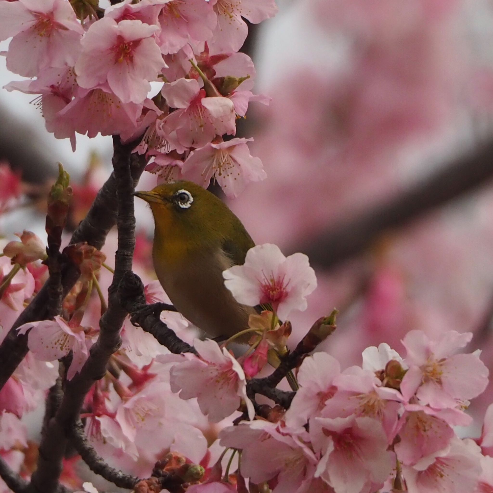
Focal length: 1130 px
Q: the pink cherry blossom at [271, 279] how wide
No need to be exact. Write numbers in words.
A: thirty-two millimetres
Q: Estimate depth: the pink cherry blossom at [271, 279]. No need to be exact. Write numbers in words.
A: three hundred eighty-nine millimetres
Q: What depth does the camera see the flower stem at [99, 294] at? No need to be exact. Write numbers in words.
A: four hundred fifty-four millimetres
